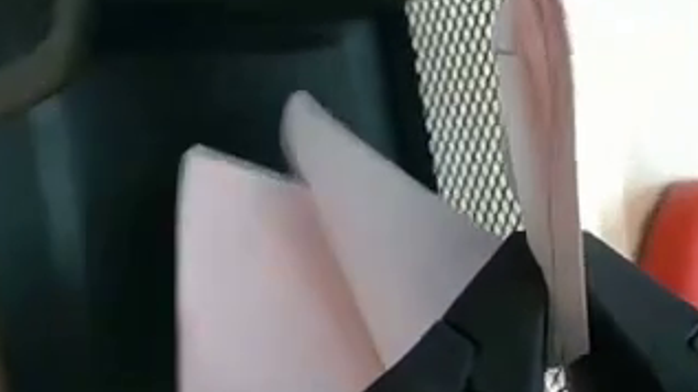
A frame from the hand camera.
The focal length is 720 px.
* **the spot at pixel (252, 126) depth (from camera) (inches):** 6.3
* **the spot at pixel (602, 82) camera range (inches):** 10.4
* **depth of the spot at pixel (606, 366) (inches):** 2.8
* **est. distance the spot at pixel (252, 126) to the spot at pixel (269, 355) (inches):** 1.9
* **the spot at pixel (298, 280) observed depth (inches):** 6.1
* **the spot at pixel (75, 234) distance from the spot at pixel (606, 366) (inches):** 3.9
